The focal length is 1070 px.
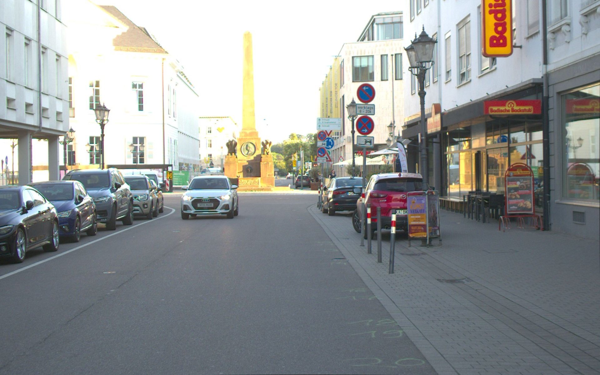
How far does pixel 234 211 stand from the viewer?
36.0 metres

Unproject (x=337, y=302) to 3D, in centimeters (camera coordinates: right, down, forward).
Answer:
(48, 144, 1299)

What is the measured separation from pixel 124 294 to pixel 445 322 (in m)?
4.62

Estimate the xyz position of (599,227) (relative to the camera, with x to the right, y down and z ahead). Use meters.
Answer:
(6.39, 0.93, 22.70)

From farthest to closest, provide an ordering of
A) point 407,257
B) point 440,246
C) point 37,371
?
point 440,246, point 407,257, point 37,371

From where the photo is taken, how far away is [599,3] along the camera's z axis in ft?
74.1

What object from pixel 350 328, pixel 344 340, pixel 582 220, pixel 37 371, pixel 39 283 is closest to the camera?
pixel 37 371

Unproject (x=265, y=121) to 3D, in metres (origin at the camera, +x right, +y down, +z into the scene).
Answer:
(-2.38, -4.50, 78.49)

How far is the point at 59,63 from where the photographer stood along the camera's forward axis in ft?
165

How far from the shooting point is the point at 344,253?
2053cm

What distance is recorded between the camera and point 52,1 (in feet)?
164

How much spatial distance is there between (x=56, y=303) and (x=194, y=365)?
15.5 feet

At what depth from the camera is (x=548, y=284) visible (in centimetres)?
1496

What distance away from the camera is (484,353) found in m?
9.27

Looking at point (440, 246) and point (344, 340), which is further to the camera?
point (440, 246)

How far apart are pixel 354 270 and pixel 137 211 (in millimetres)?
16522

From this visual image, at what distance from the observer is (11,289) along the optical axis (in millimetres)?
14721

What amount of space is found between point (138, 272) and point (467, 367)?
9000mm

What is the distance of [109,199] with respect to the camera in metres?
29.5

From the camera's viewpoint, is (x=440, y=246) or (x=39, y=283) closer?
(x=39, y=283)

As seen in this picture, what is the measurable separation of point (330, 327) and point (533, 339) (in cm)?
203

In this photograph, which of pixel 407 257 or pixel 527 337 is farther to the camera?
pixel 407 257

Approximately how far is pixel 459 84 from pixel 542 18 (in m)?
13.8
